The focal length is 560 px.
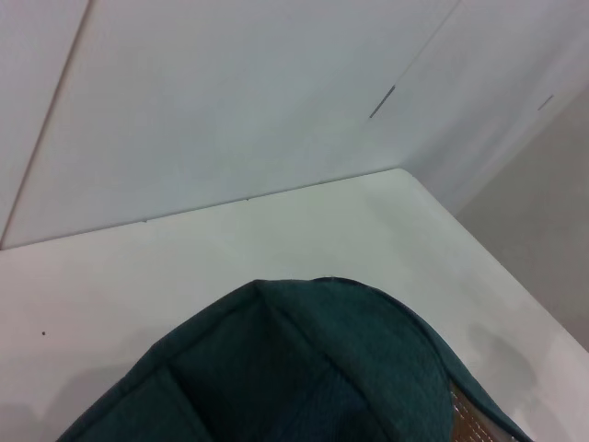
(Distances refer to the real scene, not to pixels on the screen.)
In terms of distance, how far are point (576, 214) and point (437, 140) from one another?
2.627ft

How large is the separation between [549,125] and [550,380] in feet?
3.214

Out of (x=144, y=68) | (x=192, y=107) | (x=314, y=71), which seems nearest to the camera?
(x=144, y=68)

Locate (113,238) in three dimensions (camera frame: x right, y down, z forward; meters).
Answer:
(-0.136, 0.011, 0.438)

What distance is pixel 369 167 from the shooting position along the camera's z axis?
0.753m

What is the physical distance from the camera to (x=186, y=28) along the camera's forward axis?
32.3 cm

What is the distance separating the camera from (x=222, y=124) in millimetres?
429

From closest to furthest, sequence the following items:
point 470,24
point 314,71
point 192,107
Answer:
point 192,107, point 314,71, point 470,24

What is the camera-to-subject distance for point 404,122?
70.0 cm

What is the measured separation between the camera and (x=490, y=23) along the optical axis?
2.046 feet

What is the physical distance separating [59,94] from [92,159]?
0.067m

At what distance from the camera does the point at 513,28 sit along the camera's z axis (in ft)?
2.247

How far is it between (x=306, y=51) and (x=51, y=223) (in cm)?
22.2

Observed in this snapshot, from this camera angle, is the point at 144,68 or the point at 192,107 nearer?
the point at 144,68

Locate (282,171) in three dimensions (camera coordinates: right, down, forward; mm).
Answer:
(-7, -53, 575)

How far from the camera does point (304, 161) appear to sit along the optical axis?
591mm

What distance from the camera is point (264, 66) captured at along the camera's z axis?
40.5 centimetres

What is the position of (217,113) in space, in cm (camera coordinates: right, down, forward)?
(-5.2, -8.1, 41.3)

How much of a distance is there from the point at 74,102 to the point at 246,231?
24.8 cm

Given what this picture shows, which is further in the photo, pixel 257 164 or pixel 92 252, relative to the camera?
pixel 257 164

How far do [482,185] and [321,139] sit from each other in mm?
1091

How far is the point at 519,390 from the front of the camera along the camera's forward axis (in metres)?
0.608

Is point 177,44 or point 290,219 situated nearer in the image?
point 177,44
